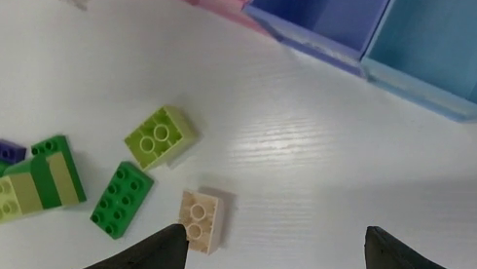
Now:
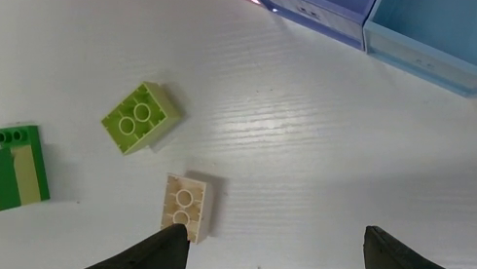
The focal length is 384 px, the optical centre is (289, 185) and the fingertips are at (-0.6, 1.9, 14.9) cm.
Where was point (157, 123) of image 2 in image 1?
[174, 143]
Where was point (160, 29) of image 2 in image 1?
[179, 58]
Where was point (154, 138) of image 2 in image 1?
[171, 157]
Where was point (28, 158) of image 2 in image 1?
[62, 164]
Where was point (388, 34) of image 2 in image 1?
[383, 69]
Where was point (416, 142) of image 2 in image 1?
[413, 161]
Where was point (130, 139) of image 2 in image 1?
[150, 157]
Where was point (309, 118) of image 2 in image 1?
[313, 139]
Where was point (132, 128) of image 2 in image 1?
[152, 146]
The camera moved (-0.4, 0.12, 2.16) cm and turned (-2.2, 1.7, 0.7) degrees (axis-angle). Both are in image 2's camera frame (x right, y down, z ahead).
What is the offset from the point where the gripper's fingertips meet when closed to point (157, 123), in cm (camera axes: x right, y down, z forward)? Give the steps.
Match in image 1: (174, 143)
Lens distortion: small
With the camera's turn undone = (174, 143) rotated by (2.2, -1.7, -0.7) degrees = (160, 129)
Parallax in y = 129 − 123 = 6 px, too small to triangulate
Depth by eye ≈ 27.8 cm
Right of the camera = (x − centre x) × depth ÷ focal length = (157 − 289) × 27.8 ÷ 384 = -9.6 cm
Down from the camera = (y − centre y) × depth ÷ focal length = (123 − 185) × 27.8 ÷ 384 = -4.5 cm
From the fingertips = (right, down, depth) − fingertips = (-9.6, -4.5, 27.8) − (-0.6, 1.9, 14.9) = (-9.0, -6.4, 12.9) cm
Would closing now pinch that exact spot? no
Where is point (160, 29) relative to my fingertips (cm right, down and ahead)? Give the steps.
Match in image 1: (179, 58)
Lens distortion: small
With the camera's turn undone = (179, 58) rotated by (2.2, -1.7, -0.7) degrees = (163, 42)
Parallax in y = 42 − 29 = 13 px
Pixels from centre = 42 − 185 = -143 px
Depth = (focal length × move down − pixels from centre × move ahead) ÷ parallax = (384 × 0.12 − (-143) × 2.16) ÷ 13 = (46.08 − (-308.88)) ÷ 13 = 354.96 ÷ 13 = 27.3 cm
Right of the camera ≈ -9.3 cm
Down from the camera ≈ -11.2 cm
From the fingertips = (right, down, depth) − fingertips = (-9.3, -11.2, 27.3) − (-0.6, 1.9, 14.9) = (-8.7, -13.1, 12.4) cm
Would closing now pinch that exact spot? no
